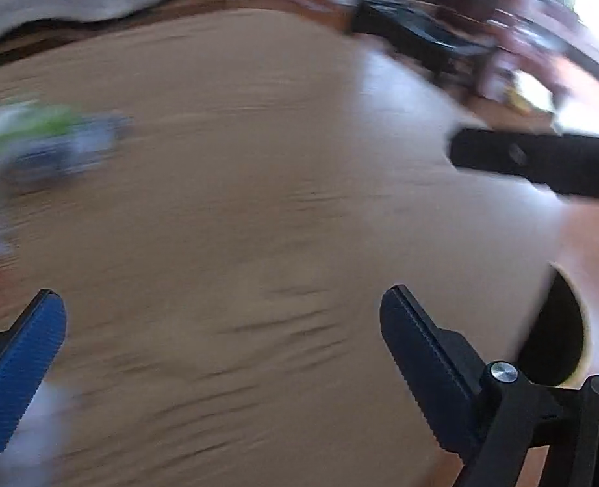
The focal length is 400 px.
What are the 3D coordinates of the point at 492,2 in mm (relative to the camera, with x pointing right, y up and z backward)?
(713, 766, -1074)

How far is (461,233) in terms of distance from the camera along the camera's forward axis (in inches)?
12.52

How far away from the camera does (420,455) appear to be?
0.671 feet

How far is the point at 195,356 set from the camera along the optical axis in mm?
214

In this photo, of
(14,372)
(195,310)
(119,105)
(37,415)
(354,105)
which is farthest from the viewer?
(354,105)

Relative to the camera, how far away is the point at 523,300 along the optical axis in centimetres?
28.9

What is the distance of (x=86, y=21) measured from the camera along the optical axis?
0.711 meters

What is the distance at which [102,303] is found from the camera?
0.217m

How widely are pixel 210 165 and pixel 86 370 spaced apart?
18.3 centimetres

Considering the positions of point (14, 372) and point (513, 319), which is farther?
point (513, 319)

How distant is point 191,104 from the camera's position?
1.137 ft

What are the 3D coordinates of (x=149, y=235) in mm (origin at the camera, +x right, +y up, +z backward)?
(-100, 4, -254)

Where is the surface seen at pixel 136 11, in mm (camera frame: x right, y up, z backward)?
(-381, 559, -784)

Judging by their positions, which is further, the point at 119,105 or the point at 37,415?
the point at 119,105

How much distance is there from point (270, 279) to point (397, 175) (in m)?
0.159

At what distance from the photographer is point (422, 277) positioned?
0.927 feet

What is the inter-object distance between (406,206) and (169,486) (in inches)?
10.34

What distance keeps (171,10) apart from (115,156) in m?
0.789

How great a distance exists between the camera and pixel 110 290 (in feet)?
0.735

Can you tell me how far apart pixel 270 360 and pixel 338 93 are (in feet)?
0.972

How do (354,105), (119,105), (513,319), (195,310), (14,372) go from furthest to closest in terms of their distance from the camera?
1. (354,105)
2. (119,105)
3. (513,319)
4. (195,310)
5. (14,372)

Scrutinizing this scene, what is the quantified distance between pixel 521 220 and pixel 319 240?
21.4 centimetres
